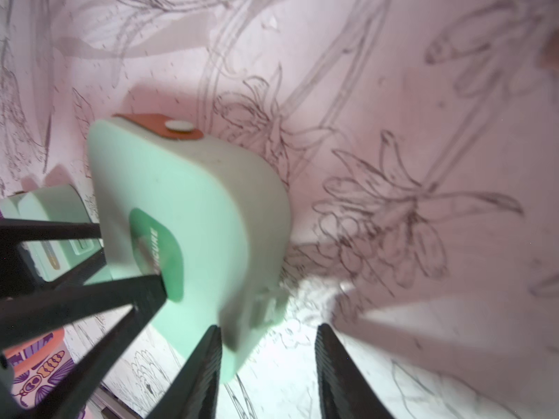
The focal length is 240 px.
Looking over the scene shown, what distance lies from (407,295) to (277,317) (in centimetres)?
5.3

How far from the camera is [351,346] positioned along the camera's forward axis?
0.330 feet

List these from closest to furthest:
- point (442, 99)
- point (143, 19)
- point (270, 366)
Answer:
1. point (442, 99)
2. point (143, 19)
3. point (270, 366)

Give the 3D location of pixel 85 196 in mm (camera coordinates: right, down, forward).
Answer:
(-177, -11, 205)

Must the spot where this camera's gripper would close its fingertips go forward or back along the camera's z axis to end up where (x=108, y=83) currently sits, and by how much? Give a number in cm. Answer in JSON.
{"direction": "forward", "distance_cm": 3.9}

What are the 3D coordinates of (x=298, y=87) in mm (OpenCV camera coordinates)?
(6, -38, 79)

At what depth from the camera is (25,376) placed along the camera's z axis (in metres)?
0.489

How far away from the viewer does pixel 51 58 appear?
6.38 inches

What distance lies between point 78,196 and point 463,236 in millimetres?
280

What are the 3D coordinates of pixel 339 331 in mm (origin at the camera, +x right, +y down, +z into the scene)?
(25, 48, 101)

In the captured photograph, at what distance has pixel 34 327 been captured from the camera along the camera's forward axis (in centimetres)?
7.8

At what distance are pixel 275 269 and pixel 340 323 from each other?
3.4 cm

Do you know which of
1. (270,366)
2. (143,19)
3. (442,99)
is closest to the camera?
(442,99)

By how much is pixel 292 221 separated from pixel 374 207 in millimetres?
32

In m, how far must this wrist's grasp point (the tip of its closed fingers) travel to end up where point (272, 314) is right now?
0.009

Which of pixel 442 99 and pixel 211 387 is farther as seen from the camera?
pixel 211 387

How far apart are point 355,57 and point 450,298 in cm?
7.4

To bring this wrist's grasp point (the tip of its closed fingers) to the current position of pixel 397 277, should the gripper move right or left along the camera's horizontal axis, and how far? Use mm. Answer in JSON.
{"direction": "right", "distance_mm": 43}

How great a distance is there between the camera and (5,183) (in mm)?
373

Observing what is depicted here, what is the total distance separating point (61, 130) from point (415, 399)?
11.32 inches

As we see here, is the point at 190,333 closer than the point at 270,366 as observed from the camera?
Yes

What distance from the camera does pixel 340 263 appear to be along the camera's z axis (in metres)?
0.091

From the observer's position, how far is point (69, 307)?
86mm

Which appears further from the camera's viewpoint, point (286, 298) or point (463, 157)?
point (286, 298)

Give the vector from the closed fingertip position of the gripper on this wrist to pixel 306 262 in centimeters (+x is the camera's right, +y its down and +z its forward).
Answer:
(1.5, -2.8, 0.3)

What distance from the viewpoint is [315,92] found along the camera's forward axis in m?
0.077

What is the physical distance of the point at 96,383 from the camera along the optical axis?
0.316ft
